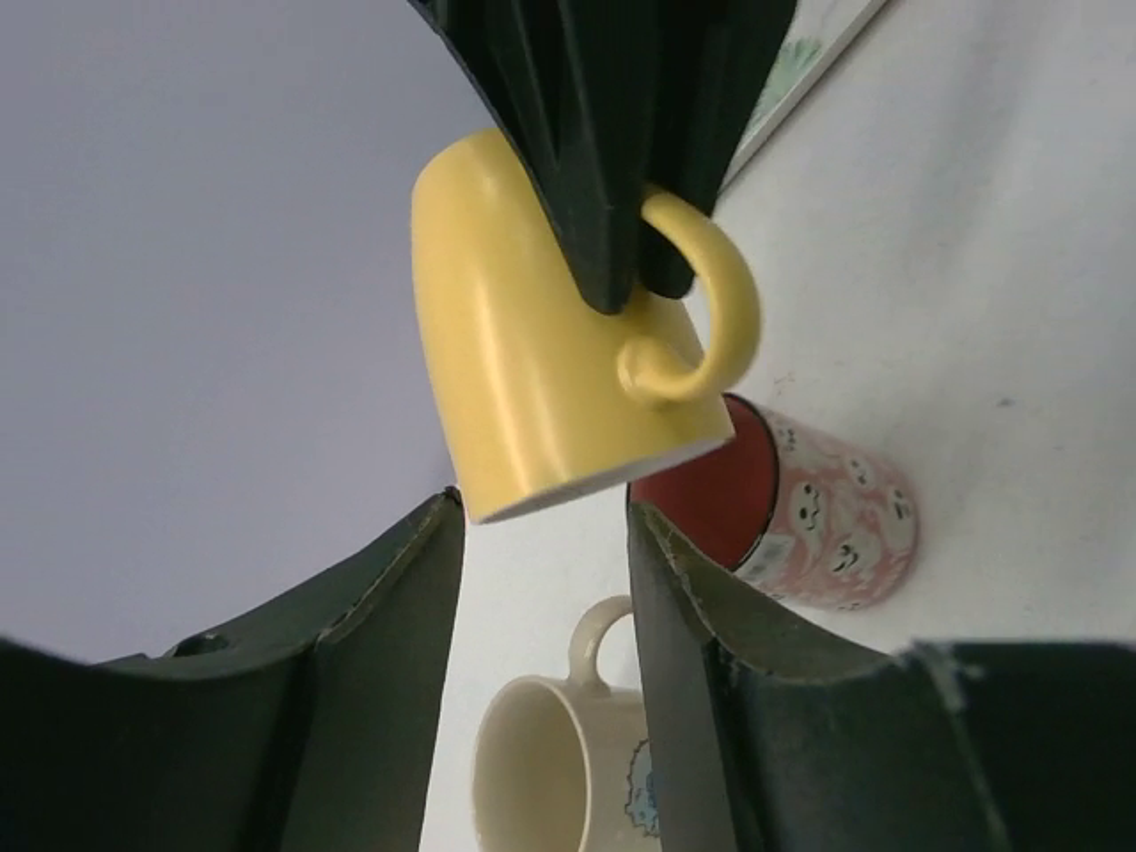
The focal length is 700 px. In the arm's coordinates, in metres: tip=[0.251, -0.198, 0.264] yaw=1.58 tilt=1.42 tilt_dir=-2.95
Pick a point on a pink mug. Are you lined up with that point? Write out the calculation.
Pink mug: at (799, 510)
Going straight down, the gripper lands at: (1020, 641)
Offset right in the picture ≈ -0.033 m
Offset up in the picture ≈ 0.043 m
Picture right, in the arm's axes = (cos(yaw), sin(yaw)) = (cos(1.58), sin(1.58)) = (-0.009, 1.000)
Picture up, in the arm's axes = (-sin(yaw), cos(yaw)) = (-1.000, -0.009)
Move = offset right × picture right + offset up × picture up = -0.033 × (-0.009, 1.000) + 0.043 × (-1.000, -0.009) = (-0.043, -0.033) m
Goal = tip + move = (0.251, -0.198) + (-0.043, -0.033) = (0.208, -0.231) m
Length of the move = √((-0.043)² + (-0.033)²) = 0.054 m
Lined up (within 0.02 m)? 0.054 ≥ 0.02, so no
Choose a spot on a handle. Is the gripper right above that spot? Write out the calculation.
Handle: at (590, 634)
Going straight down, the gripper lands at: (1020, 641)
Offset right in the picture ≈ -0.138 m
Offset up in the picture ≈ 0.007 m
Picture right, in the arm's axes = (cos(yaw), sin(yaw)) = (cos(1.58), sin(1.58)) = (-0.009, 1.000)
Picture up, in the arm's axes = (-sin(yaw), cos(yaw)) = (-1.000, -0.009)
Move = offset right × picture right + offset up × picture up = -0.138 × (-0.009, 1.000) + 0.007 × (-1.000, -0.009) = (-0.006, -0.138) m
Goal = tip + move = (0.251, -0.198) + (-0.006, -0.138) = (0.245, -0.336) m
Length of the move = √((-0.006)² + (-0.138)²) = 0.138 m
Lined up (within 0.02 m)? 0.138 ≥ 0.02, so no
